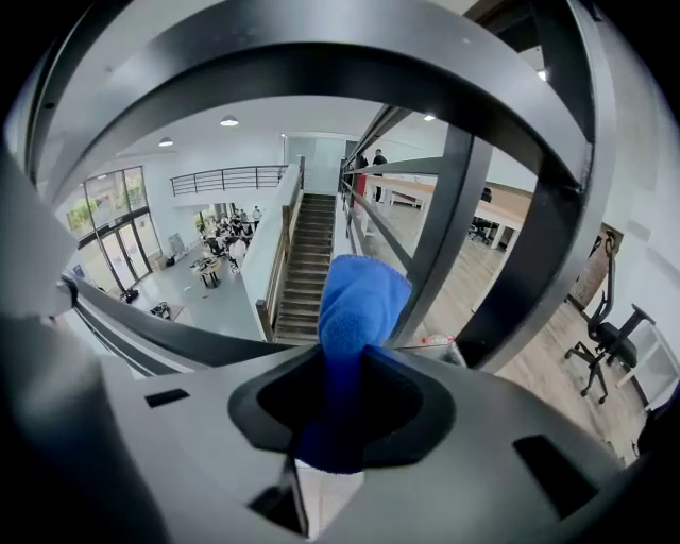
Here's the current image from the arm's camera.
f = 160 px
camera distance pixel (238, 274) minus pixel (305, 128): 0.95 metres
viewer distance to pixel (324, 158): 6.33 metres
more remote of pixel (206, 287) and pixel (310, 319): Pixel (206, 287)
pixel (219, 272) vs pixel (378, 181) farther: Pixel (219, 272)
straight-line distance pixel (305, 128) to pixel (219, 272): 6.08 metres
